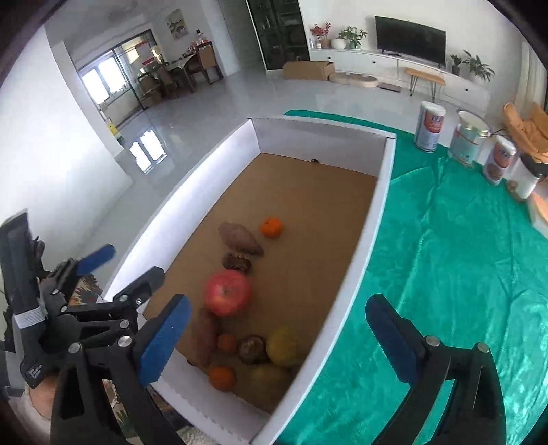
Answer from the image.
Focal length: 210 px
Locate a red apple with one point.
column 228, row 292
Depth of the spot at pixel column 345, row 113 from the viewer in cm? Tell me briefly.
153.6cm.
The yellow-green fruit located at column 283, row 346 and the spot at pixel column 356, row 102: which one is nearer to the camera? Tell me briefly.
the yellow-green fruit located at column 283, row 346
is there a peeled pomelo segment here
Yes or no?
no
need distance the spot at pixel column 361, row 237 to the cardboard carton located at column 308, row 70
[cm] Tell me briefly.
Best guess: 275.8cm.
